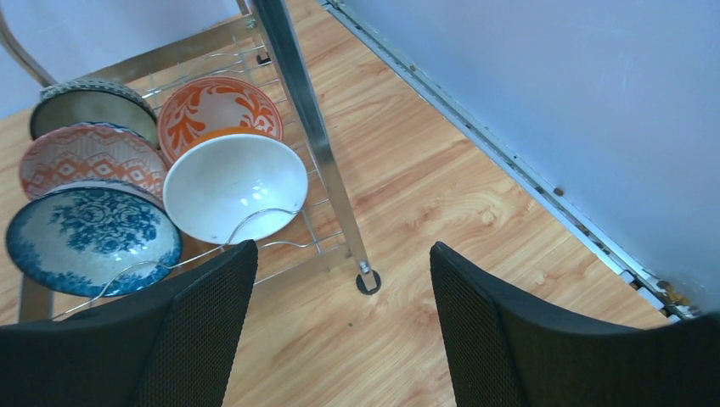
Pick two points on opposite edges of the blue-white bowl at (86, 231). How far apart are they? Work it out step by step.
Actual size ≈ 8.9 cm
Edge pixels: (72, 188), (109, 281)
Size in pixels = √((109 − 72)² + (281 − 188)²) = 100 px
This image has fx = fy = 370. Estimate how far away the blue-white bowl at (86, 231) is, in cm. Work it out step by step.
Distance from the camera = focal length × actual size / size in pixels = 370 × 8.9 / 100 = 32.9 cm
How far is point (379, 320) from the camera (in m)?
0.329
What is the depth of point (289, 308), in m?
0.345
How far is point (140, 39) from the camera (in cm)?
57.6
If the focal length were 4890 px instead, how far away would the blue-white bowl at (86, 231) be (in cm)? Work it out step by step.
Distance from the camera = focal length × actual size / size in pixels = 4890 × 8.9 / 100 = 435.2 cm
